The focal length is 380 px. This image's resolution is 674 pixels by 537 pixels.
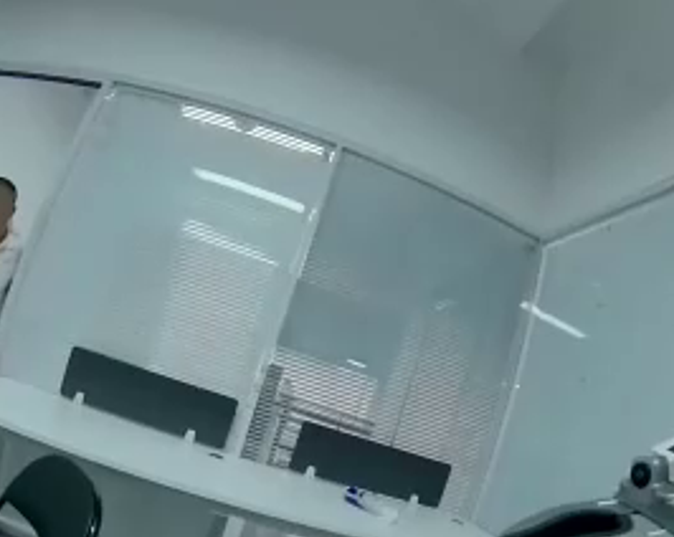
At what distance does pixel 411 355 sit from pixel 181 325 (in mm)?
1088

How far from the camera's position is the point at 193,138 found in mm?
1857

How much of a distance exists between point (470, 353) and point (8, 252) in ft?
7.493

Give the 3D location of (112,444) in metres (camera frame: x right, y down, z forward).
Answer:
(-0.730, 0.533, 1.006)

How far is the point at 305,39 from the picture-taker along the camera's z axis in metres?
2.207

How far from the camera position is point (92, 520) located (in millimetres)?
520

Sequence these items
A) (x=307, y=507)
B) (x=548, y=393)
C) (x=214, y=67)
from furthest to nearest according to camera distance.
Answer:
(x=214, y=67) → (x=548, y=393) → (x=307, y=507)

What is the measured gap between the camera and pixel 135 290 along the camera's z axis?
157.3cm

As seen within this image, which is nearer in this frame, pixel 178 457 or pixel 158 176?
pixel 178 457

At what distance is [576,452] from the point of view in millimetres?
1314

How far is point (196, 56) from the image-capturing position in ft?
6.583

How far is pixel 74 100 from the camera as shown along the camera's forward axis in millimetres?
1793

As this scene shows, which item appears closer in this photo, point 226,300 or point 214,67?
point 226,300

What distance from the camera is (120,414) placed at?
136.7cm

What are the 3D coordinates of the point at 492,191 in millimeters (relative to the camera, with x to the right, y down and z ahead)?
(879, -465, 2208)

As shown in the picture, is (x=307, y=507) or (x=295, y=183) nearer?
(x=307, y=507)

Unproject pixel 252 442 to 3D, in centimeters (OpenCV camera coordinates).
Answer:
(-36.8, 74.3, 150.0)

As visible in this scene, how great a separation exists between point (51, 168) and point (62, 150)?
107 millimetres

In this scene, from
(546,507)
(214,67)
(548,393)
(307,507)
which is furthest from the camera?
(214,67)

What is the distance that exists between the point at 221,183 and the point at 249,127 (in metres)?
0.347

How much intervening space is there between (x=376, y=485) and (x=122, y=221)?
5.583 ft

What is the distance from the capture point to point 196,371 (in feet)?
5.032

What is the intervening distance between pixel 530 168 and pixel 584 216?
59.0 centimetres
